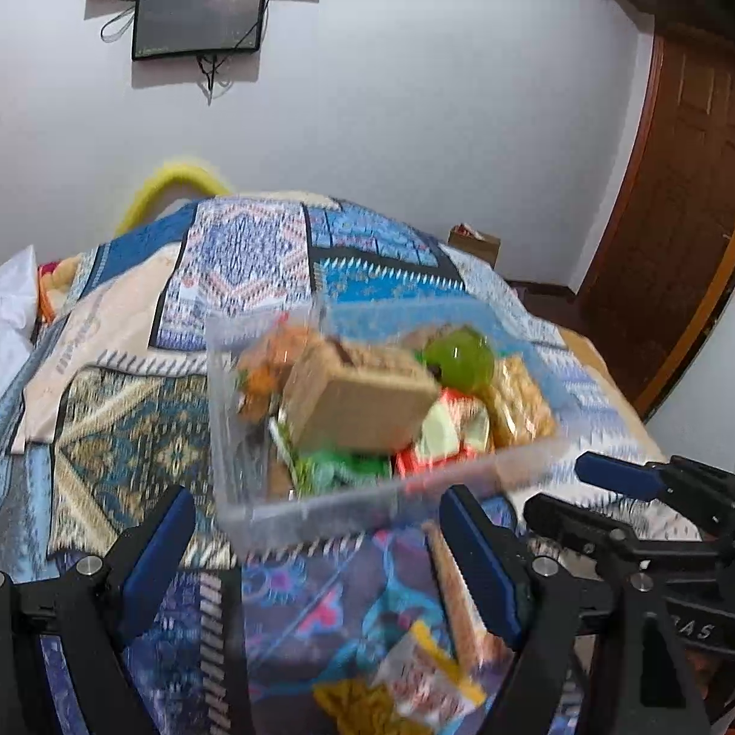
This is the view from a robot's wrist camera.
the tan box how wide
Round it.

~8 centimeters

What's the distance to the white-yellow packet from the camera position? Round it.

~14 centimeters

quick check: the green cup or the blue patterned quilt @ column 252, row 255 closer to cam?

the green cup

What's the distance from my viewpoint to the tan box? Round it.

~18 centimeters

What distance is there between the green cup @ column 461, row 364 and the white-yellow packet @ column 427, row 678? Round it.

~20 centimeters

